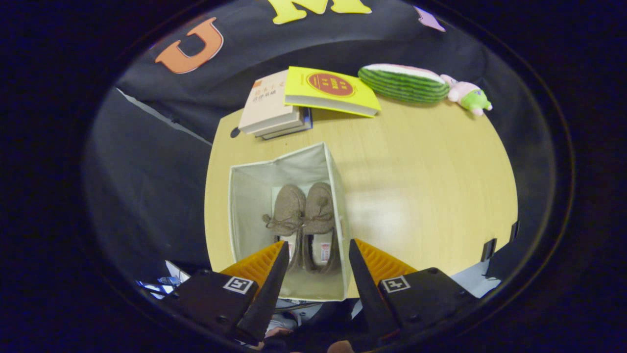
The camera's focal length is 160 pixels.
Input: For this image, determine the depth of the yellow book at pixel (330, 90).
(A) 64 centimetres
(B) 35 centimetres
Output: (B)
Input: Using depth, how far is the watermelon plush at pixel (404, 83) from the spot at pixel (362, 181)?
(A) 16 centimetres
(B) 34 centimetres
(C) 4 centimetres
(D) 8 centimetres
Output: (B)
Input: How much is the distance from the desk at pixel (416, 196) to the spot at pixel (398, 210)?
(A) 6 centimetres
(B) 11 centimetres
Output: (A)
